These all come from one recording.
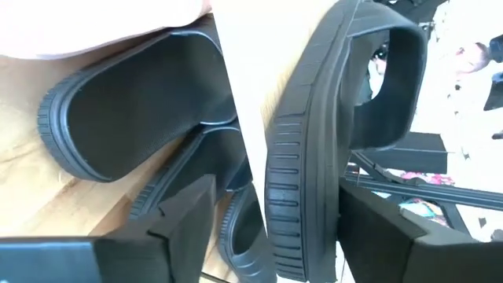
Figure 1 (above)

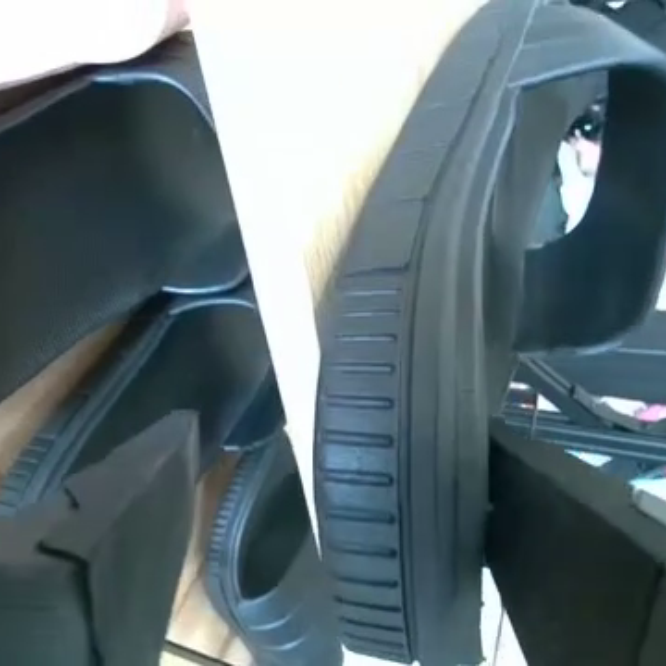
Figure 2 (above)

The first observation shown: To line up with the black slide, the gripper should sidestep left.
